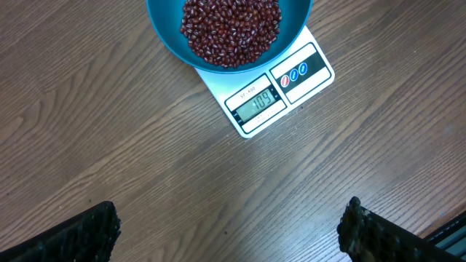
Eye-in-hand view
the display located at 263,100 forward separation from fingertips along the approach axis (mm) = 236
the bowl located at 295,13 lateral offset from jaws (mm) = 69 to the right
distance from camera to the bowl located at 295,13 (mm) = 261
sideways move to the display located at 263,100 (mm) = 40 to the right
Image-frame vertical shift to point the fingers at the bowl located at 295,13 = up
